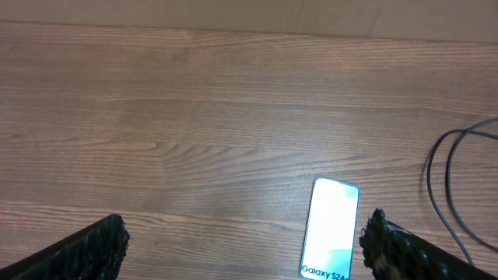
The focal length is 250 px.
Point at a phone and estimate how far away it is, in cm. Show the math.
Position in the image: (329, 238)
Endpoints: (307, 227), (354, 234)
Span in pixels = sqrt((354 - 307)^2 + (234 - 227)^2) = 48 px
Actual span ≈ 7.4 cm
Depth = focal length * actual span / span in pixels = 250 * 7.4 / 48 = 38.5 cm
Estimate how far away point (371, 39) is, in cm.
52.2
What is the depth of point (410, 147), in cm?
45.0
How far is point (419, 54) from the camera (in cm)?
50.8
